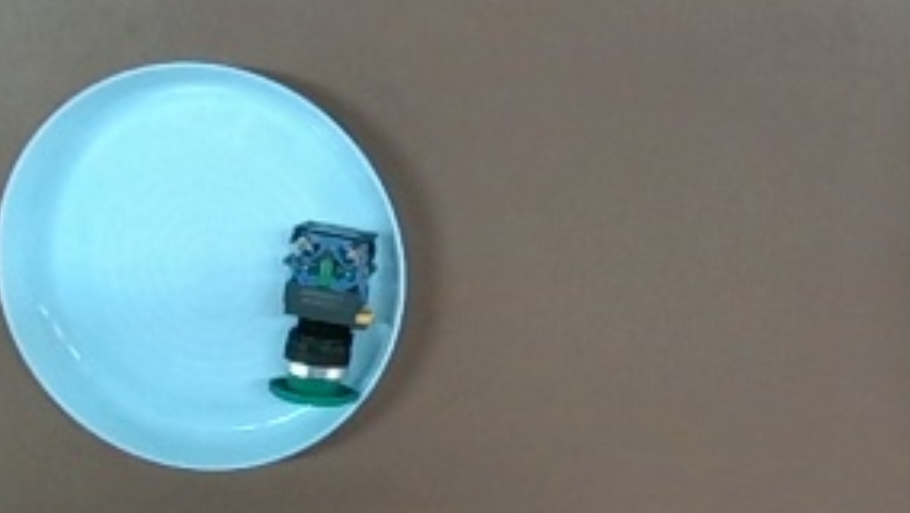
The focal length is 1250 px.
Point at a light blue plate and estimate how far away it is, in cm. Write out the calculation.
Pixel: (155, 200)
Edges: (201, 65), (201, 469)
Apparent size = 469 - 65 = 404 px
True size: about 18.4 cm
Distance = focal length * true size / apparent size = 1250 * 18.4 / 404 = 56.9 cm
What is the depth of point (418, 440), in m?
0.587
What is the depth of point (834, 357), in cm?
57.3
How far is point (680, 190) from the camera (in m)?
0.560
